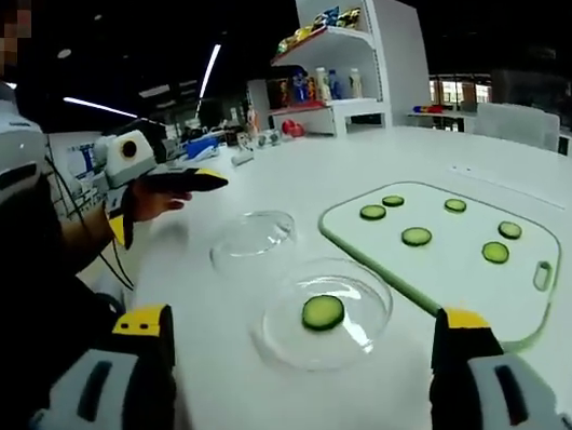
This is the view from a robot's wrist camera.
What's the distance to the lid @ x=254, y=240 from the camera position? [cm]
28.7 centimetres.
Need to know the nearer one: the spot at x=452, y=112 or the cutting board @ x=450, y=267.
The cutting board @ x=450, y=267.
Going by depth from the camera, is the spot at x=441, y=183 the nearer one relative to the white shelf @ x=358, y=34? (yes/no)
Yes.
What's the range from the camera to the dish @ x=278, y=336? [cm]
15.2 centimetres.
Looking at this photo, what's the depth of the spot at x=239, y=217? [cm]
35.9 centimetres.
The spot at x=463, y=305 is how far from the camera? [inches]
4.8 inches.
